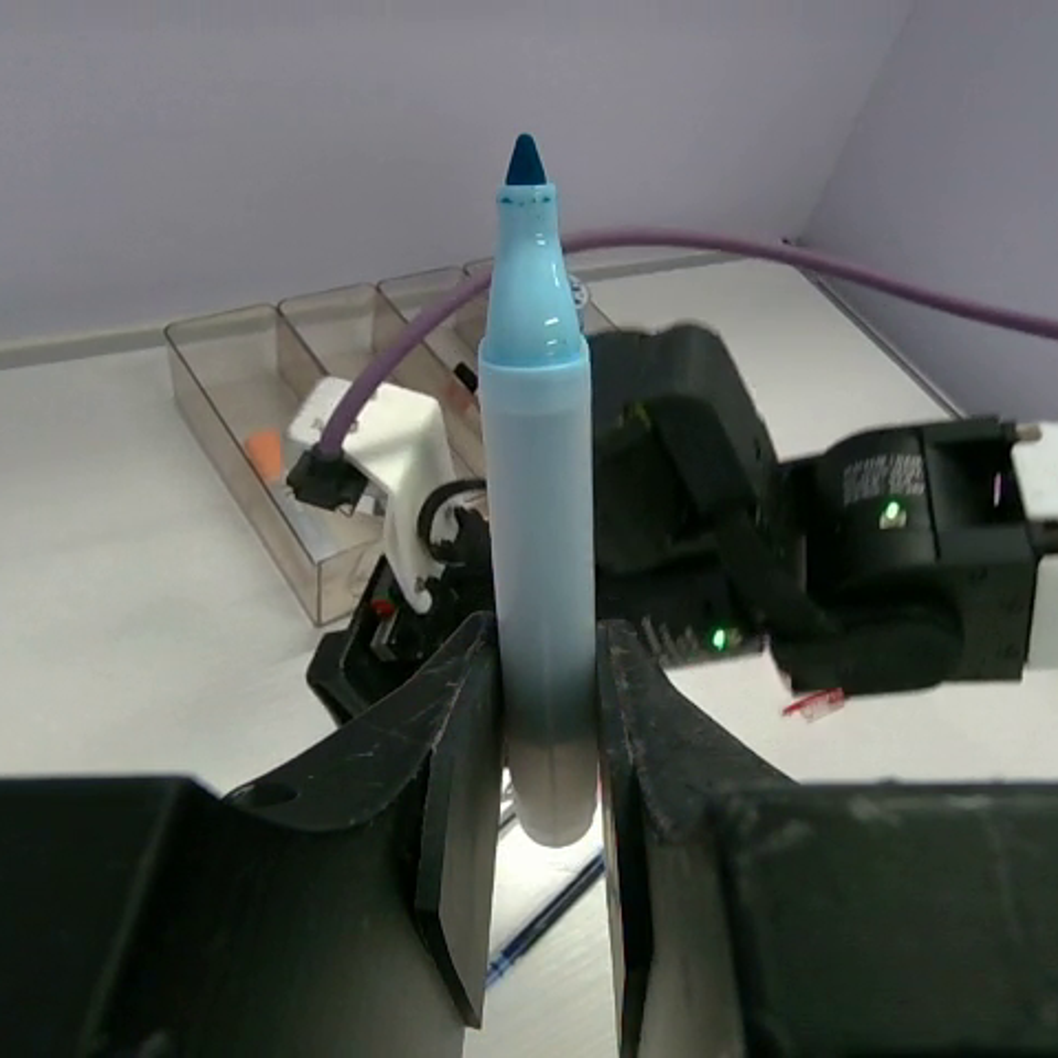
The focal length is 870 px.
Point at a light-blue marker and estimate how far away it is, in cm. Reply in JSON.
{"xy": [532, 358], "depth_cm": 10.4}
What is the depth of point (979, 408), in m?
0.866
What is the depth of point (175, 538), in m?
0.530
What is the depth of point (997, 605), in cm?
24.0
